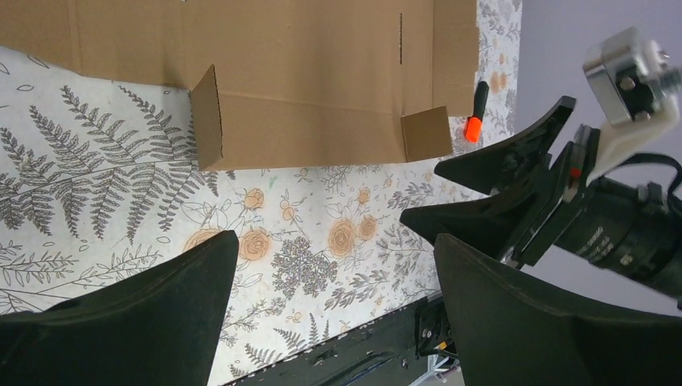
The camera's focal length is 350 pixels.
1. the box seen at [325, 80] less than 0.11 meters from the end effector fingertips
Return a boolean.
false
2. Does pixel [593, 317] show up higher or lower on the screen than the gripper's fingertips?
lower
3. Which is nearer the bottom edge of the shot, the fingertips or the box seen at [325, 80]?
the fingertips
